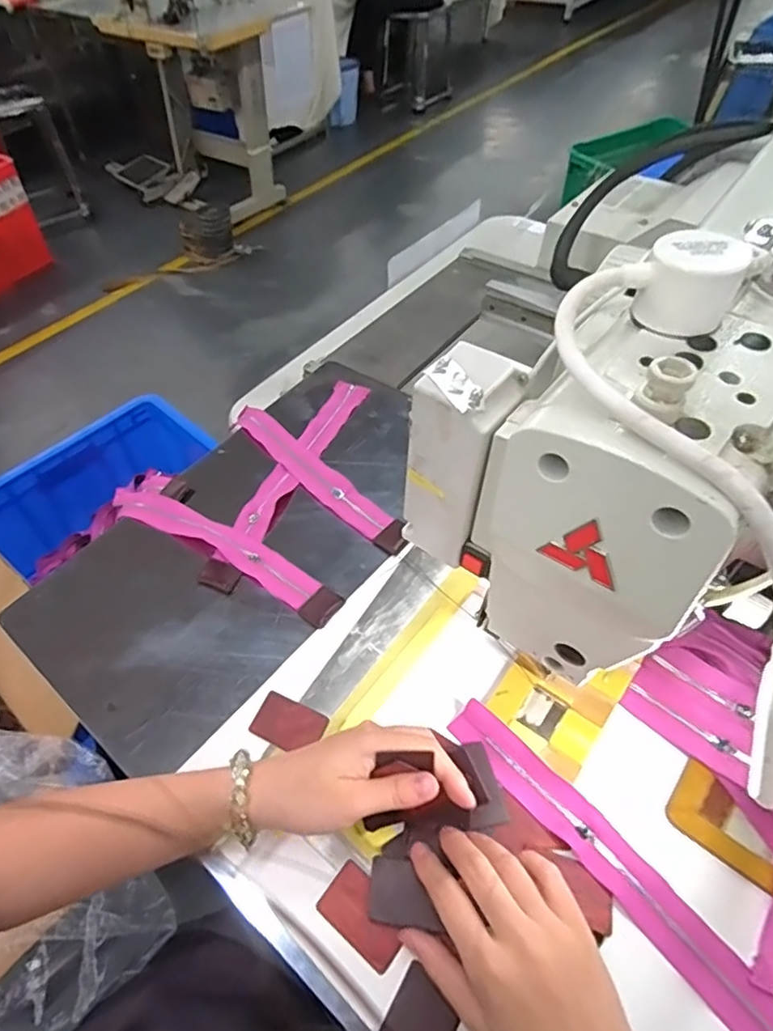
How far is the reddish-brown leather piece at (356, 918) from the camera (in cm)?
36.0
